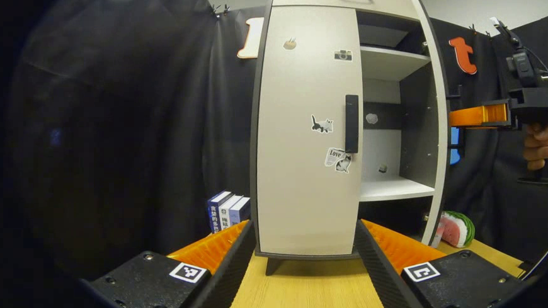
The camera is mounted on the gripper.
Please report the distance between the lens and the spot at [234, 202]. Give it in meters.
Its depth is about 0.638 meters.

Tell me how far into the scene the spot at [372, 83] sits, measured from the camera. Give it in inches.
The depth is 27.8 inches.

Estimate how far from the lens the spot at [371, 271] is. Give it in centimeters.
Estimated at 9.4 centimeters.

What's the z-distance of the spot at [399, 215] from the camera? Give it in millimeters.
I'd say 656 millimeters.

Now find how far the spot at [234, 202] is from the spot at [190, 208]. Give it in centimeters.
Close to 34.7 centimeters.

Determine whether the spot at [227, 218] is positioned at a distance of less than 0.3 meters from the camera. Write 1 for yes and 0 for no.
0

